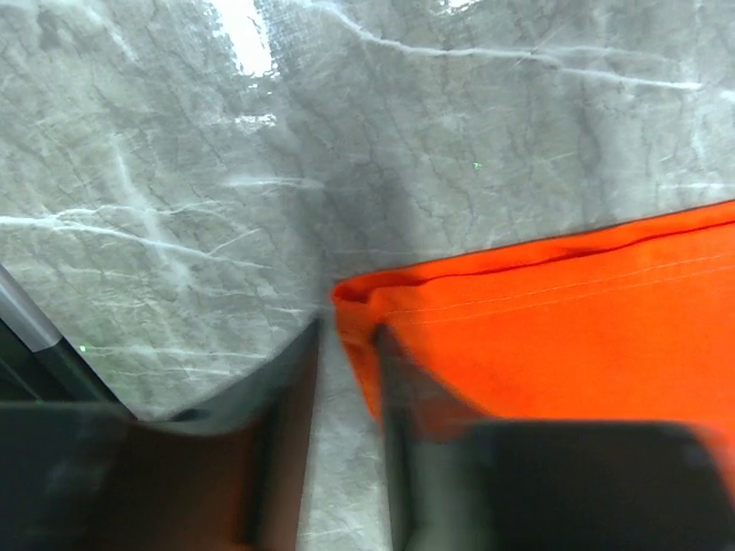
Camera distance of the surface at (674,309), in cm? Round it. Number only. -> 15
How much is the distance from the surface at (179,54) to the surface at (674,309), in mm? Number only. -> 163
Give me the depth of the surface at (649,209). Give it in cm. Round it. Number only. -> 13
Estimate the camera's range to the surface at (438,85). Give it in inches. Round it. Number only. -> 4
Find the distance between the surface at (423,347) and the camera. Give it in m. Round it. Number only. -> 0.15
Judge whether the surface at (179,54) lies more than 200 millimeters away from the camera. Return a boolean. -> false
